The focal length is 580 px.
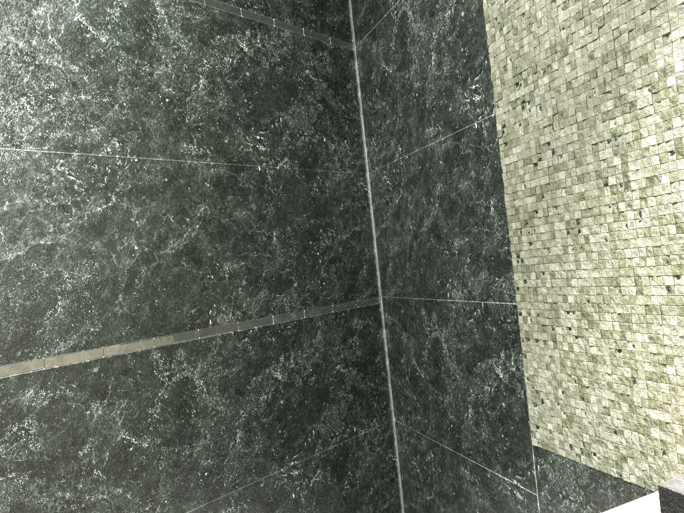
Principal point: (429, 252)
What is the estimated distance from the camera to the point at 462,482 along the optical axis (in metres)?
2.07

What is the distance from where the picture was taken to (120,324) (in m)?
1.69

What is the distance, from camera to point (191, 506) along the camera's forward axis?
1814 millimetres

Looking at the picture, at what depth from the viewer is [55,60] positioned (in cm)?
161

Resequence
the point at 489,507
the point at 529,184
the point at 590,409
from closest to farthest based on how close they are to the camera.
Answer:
the point at 590,409, the point at 529,184, the point at 489,507

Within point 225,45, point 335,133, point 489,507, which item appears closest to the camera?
point 489,507

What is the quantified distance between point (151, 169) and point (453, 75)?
38.8 inches

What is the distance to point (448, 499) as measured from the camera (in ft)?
7.16

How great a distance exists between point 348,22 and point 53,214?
151cm

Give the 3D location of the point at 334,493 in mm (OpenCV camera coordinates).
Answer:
(-372, 945, 2287)

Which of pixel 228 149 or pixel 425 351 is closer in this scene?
pixel 228 149

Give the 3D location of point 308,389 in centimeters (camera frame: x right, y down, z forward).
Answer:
(-46, 52, 223)

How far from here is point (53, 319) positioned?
155cm

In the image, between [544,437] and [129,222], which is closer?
[544,437]

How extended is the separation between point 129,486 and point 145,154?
98 cm

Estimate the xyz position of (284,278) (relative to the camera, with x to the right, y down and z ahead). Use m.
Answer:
(-0.54, 0.10, 2.18)

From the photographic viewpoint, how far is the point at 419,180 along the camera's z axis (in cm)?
215

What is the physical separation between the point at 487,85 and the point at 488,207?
0.35m

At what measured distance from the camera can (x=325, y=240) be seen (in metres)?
2.36

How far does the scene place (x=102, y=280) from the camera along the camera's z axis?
166 cm

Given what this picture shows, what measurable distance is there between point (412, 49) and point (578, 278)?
1126 mm

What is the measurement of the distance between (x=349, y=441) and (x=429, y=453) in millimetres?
337

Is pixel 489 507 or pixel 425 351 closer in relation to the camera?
pixel 489 507
